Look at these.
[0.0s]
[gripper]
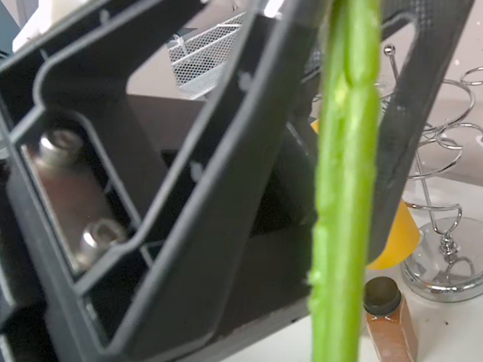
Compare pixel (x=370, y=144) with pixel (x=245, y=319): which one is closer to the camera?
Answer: Pixel (x=370, y=144)
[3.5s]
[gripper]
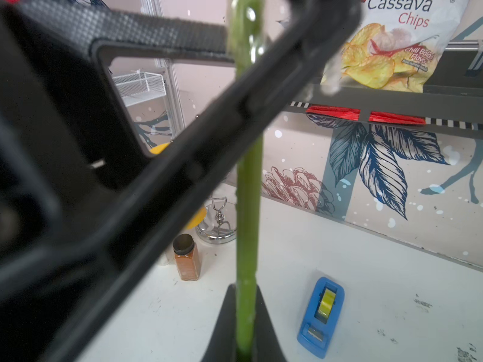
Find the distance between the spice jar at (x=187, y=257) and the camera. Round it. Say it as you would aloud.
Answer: Forty-three centimetres
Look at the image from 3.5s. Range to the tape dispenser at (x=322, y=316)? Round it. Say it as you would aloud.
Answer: Thirty-eight centimetres
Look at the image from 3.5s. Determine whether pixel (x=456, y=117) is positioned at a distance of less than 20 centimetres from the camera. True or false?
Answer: False
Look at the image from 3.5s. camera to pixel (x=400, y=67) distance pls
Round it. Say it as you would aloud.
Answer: Thirty centimetres
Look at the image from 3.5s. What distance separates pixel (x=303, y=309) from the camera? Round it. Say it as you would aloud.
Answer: Forty-two centimetres
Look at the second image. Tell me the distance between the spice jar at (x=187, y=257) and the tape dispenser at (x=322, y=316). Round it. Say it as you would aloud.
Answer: Twenty-eight centimetres
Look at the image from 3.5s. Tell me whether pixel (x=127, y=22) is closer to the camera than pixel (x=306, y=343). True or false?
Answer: True
